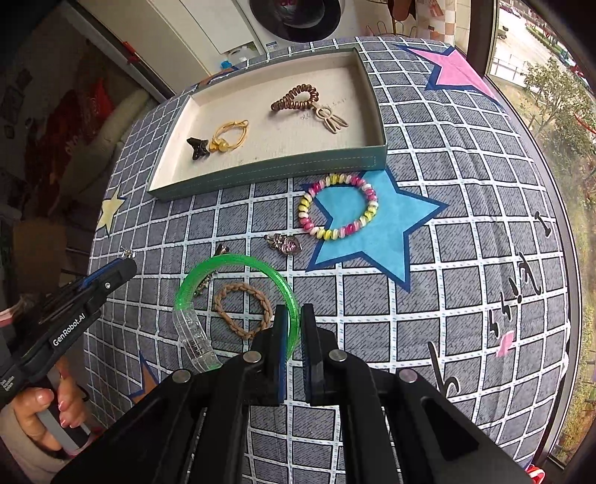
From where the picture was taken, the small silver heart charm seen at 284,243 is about 205 millimetres away.
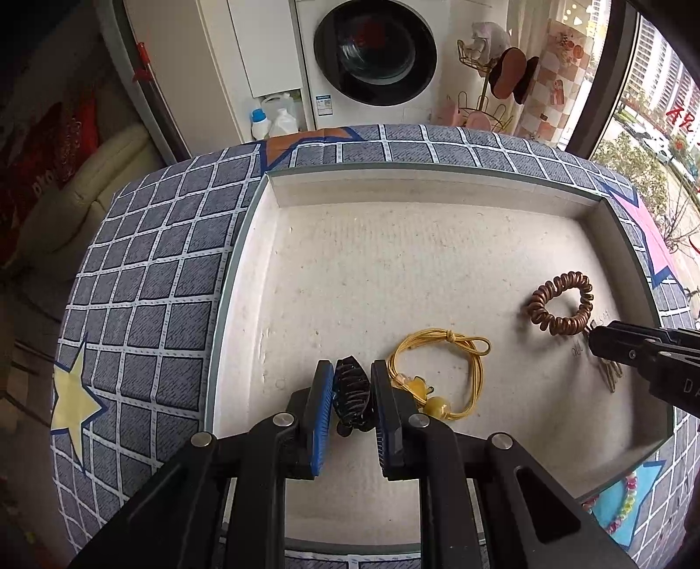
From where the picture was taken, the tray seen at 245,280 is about 146 millimetres away.
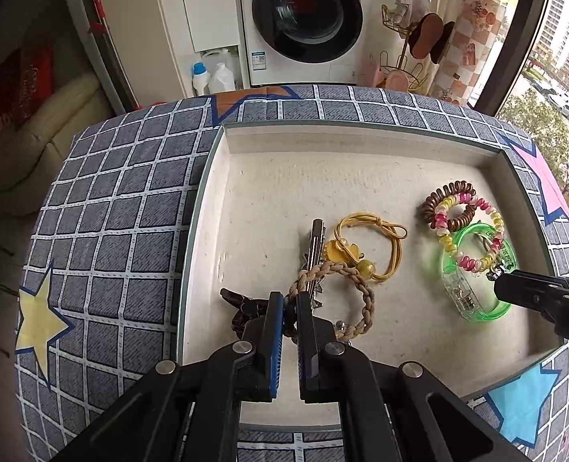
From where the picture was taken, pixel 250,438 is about 115 millimetres away.
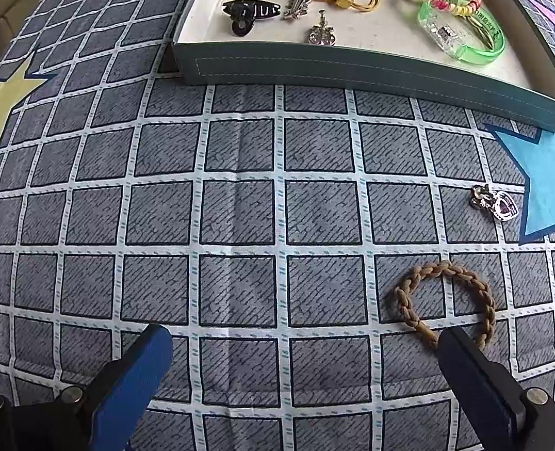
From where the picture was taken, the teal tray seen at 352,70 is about 166 millimetres away.
